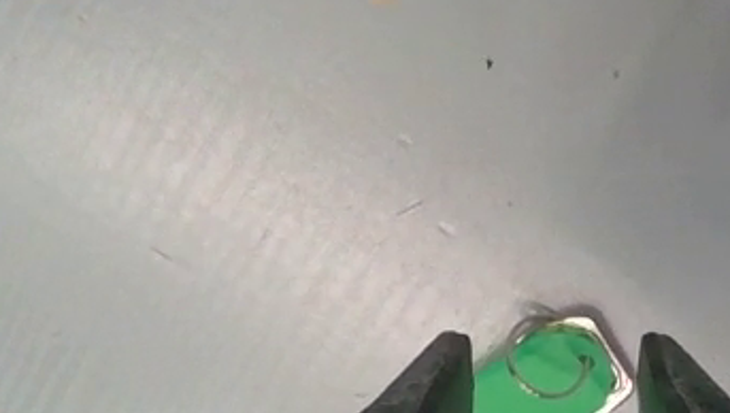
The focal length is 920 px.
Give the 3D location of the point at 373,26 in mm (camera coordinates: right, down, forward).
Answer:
(3, -35, 182)

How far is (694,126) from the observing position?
0.552ft

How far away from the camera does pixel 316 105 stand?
18.9 centimetres

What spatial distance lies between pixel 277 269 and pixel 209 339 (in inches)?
0.93

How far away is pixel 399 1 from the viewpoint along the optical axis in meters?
0.18

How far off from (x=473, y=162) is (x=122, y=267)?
81 millimetres

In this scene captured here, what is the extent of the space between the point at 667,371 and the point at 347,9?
10.0cm

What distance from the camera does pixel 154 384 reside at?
8.54 inches

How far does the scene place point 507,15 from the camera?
17.4cm

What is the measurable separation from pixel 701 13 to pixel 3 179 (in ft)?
0.49

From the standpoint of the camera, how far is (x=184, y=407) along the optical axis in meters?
0.22

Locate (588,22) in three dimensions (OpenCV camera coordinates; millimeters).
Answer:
(42, -35, 170)

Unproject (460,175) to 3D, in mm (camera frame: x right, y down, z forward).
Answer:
(20, -6, 184)

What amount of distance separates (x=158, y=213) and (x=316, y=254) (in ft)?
0.11

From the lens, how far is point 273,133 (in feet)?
0.64

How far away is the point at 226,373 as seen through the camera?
0.692 ft

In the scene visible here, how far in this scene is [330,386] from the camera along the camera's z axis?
0.20 meters
